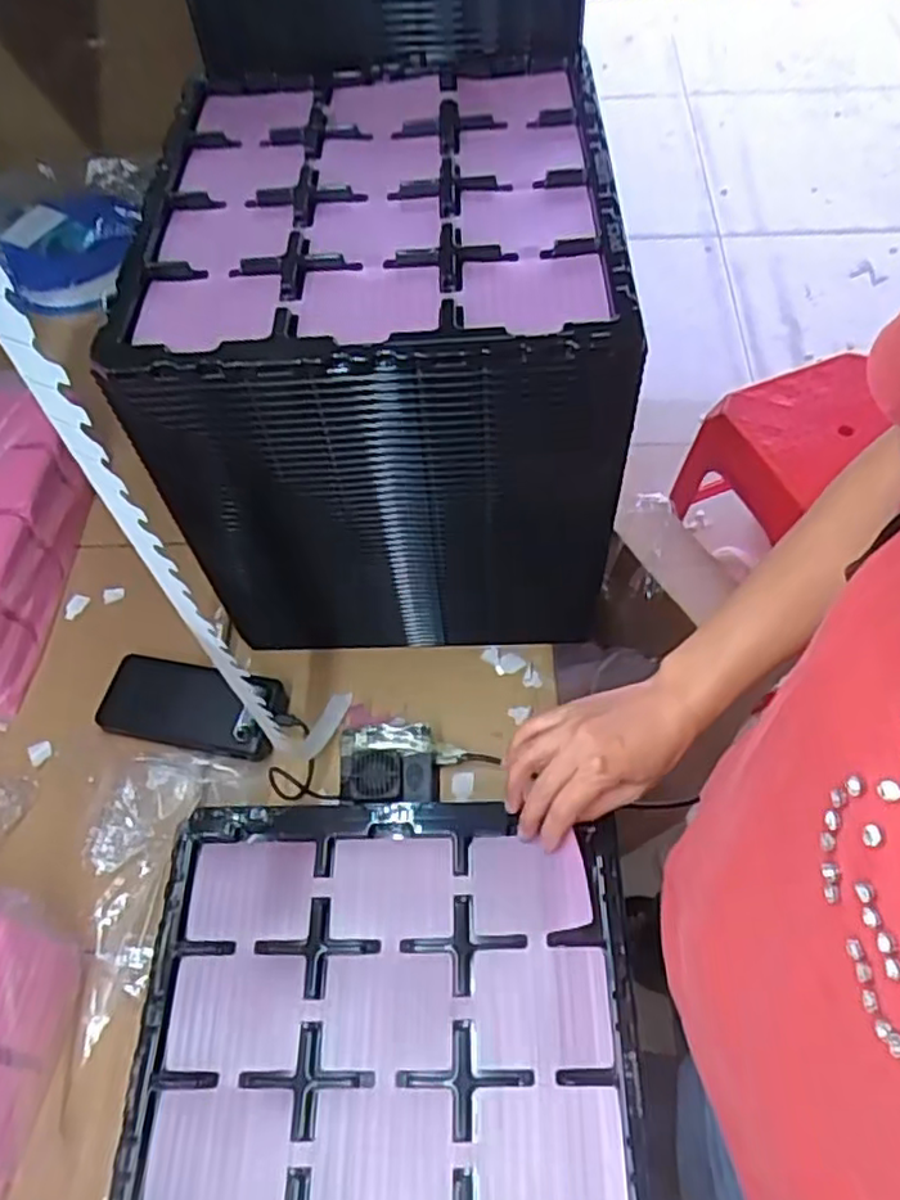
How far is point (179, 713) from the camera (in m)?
0.71
